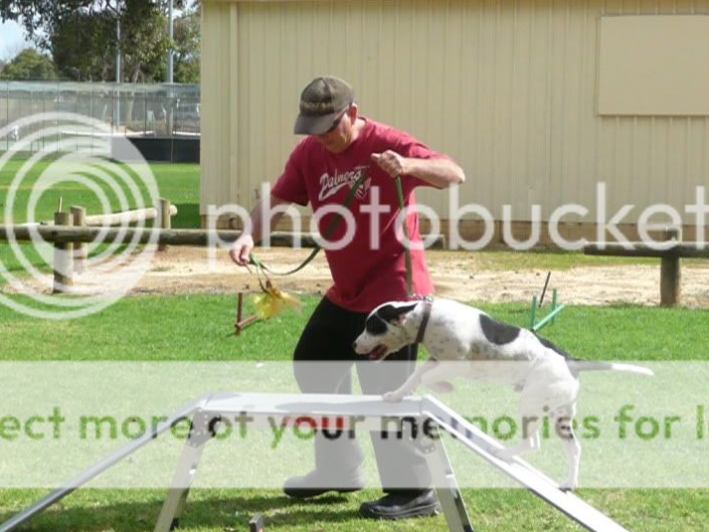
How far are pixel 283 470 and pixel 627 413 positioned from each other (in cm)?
243

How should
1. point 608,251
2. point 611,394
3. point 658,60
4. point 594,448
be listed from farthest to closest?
point 658,60, point 608,251, point 611,394, point 594,448

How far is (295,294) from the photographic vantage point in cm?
1334

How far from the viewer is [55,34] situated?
27597mm

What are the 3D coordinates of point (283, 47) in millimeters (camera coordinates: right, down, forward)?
(-1066, -3304, 19697)

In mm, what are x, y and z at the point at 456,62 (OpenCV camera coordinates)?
(1505, -2996, 19187)

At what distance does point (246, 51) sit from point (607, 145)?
5599mm

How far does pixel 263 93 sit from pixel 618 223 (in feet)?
18.5

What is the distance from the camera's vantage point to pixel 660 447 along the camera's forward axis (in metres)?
7.41

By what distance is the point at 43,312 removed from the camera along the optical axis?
12.4m

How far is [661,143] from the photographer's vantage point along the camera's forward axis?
18.7m

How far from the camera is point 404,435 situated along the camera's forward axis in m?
5.85

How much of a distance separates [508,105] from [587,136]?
48.2 inches

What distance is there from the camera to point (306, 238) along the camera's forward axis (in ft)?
41.8

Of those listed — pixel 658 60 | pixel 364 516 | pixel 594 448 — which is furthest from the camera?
pixel 658 60

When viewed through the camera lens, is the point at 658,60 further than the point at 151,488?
Yes

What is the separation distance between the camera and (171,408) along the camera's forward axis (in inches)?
327

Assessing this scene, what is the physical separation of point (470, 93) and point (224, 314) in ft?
26.9

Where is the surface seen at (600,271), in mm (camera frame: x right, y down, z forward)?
(3019, 73, 16086)

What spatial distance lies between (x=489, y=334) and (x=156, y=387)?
4.21 meters

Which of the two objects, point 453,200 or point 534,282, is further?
point 453,200

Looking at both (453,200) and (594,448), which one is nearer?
(594,448)

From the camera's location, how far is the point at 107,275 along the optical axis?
48.3 ft
